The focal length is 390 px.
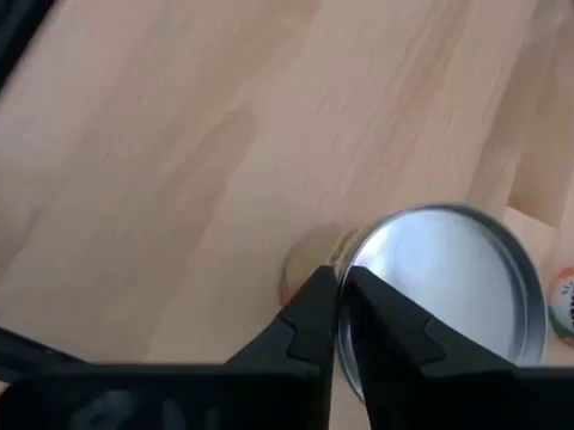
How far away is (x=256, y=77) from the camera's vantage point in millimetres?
213

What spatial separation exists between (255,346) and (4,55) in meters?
0.27

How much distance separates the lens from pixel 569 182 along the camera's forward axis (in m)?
0.29

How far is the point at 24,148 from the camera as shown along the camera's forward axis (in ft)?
0.78

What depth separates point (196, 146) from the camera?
0.20 m

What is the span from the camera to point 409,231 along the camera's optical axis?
0.12 metres

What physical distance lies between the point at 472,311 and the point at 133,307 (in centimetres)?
15.1

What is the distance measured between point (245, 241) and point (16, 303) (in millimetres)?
108

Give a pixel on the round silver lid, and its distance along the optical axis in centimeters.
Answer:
(453, 287), 11.9 centimeters

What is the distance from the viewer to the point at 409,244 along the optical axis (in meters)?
0.12

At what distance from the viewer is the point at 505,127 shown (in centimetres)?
28.5

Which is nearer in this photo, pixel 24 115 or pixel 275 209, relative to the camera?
pixel 275 209

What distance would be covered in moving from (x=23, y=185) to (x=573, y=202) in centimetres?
38.0

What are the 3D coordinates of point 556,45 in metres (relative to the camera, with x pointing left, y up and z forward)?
(-0.220, 0.138, 0.300)

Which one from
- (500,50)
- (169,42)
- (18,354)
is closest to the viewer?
(18,354)

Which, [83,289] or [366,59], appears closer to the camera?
[83,289]

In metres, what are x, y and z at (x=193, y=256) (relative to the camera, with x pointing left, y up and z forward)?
(0.047, -0.021, 0.197)

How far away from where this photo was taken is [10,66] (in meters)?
0.24
